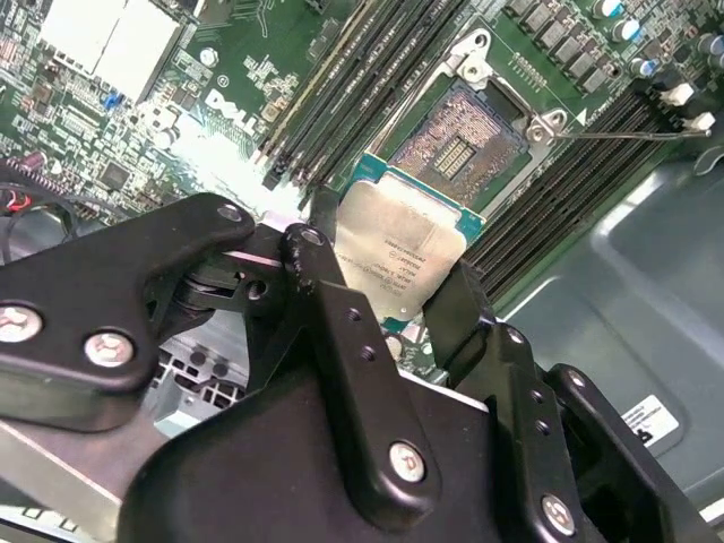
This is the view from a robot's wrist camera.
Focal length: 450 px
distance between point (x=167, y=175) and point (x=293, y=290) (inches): 7
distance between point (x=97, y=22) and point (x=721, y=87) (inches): 12
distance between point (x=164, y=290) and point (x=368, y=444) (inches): 2
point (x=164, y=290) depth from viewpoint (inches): 3
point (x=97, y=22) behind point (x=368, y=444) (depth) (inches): 5
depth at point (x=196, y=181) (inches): 9
